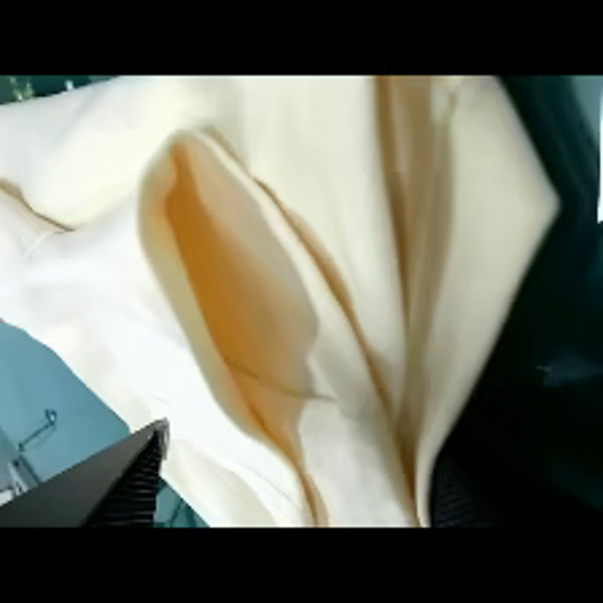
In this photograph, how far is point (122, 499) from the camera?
0.135 meters

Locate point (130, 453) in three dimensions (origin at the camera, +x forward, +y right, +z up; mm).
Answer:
(142, -30, -27)

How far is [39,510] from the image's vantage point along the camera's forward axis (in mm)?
114

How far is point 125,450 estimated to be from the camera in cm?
14.4

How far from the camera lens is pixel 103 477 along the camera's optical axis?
12.9 centimetres

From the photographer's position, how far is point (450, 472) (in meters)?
0.142

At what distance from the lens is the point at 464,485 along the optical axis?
134 millimetres

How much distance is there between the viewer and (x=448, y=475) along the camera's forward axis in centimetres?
14.3

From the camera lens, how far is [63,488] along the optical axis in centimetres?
12.3

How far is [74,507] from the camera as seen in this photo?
0.115 metres
